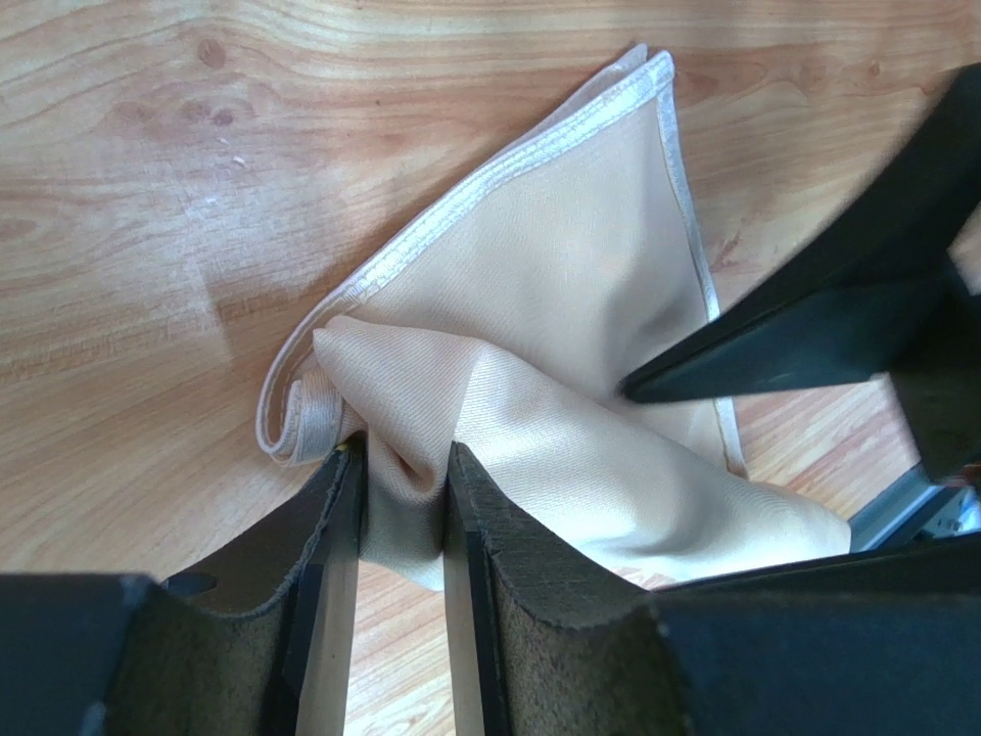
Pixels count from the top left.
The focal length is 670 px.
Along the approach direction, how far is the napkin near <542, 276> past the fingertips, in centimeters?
roughly 6.2 cm

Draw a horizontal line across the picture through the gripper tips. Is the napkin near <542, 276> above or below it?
above

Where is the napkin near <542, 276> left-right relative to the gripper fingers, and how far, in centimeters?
3.9 cm right

